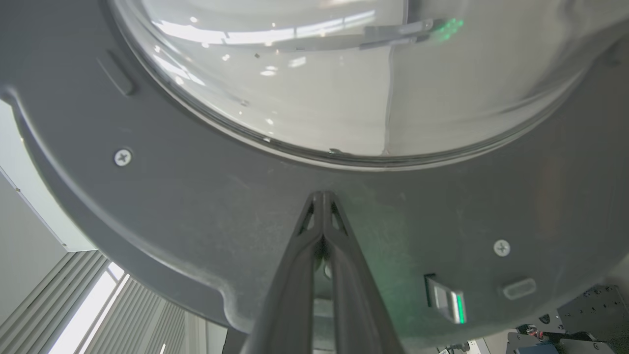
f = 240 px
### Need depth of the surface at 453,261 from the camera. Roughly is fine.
112 millimeters

